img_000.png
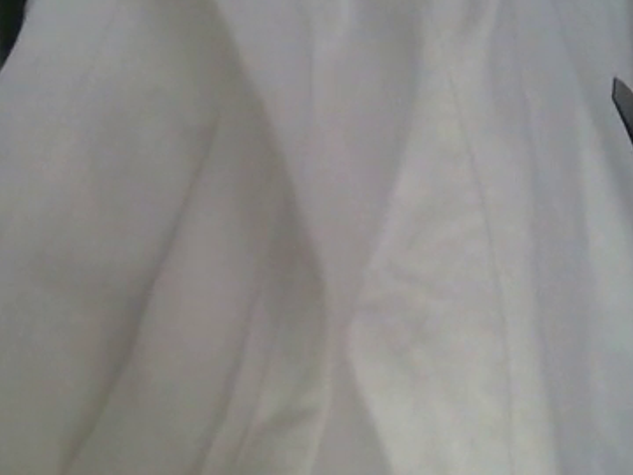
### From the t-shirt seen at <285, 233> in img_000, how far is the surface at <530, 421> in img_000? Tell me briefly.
About 8.0 cm, straight-line.

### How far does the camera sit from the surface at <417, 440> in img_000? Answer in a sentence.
I'd estimate 16.5 cm.

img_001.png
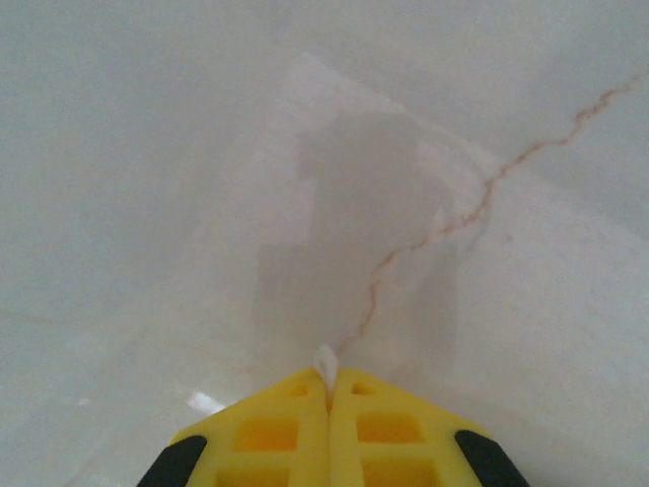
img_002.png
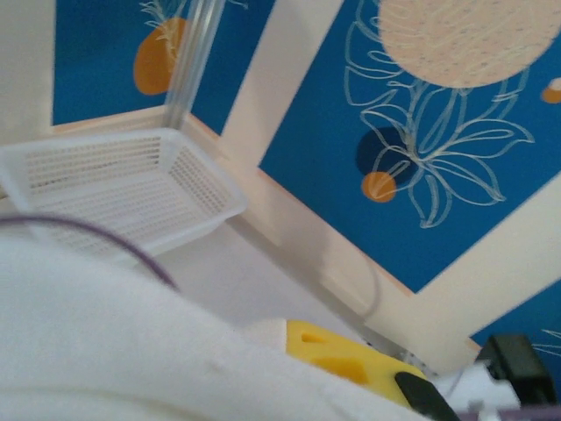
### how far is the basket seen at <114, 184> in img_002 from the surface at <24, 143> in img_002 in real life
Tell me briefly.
Roughly 17.4 cm.

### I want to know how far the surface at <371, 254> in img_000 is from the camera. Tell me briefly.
16.7 cm or so.

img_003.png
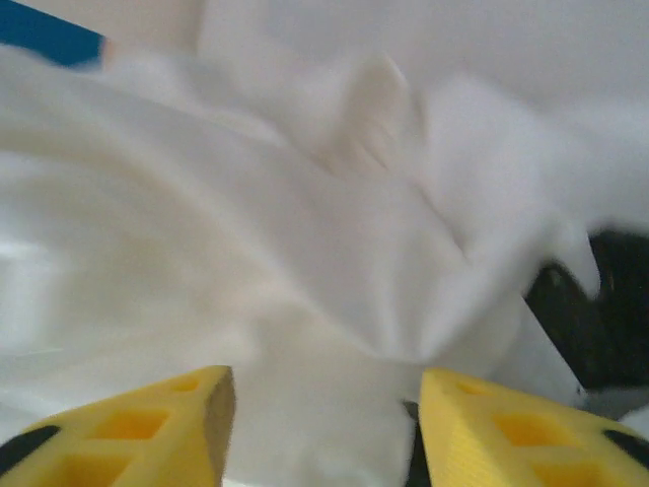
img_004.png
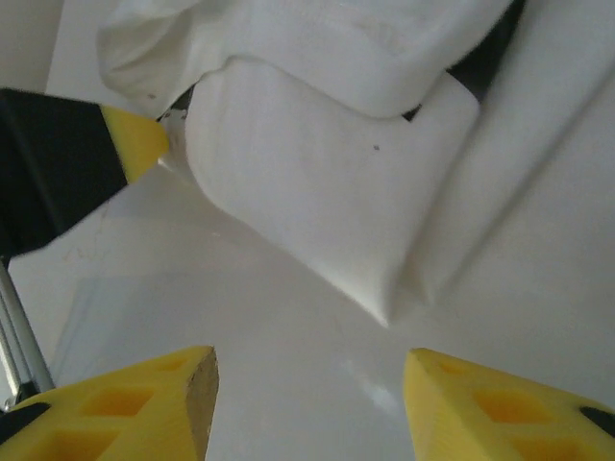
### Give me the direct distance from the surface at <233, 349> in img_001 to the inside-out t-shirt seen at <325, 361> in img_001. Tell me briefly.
Straight line: 2.7 cm.

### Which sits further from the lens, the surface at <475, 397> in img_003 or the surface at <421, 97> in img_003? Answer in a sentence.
The surface at <421, 97> in img_003 sits farther back.

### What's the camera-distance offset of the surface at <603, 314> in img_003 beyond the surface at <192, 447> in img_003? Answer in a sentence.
Depth difference is 4.2 cm.

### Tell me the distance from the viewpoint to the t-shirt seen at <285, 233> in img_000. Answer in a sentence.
The camera is 15.9 cm from the t-shirt seen at <285, 233> in img_000.

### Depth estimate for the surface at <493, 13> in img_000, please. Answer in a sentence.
The depth is 19.7 cm.

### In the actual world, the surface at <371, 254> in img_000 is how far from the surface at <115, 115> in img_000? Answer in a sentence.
The distance is about 6.7 cm.

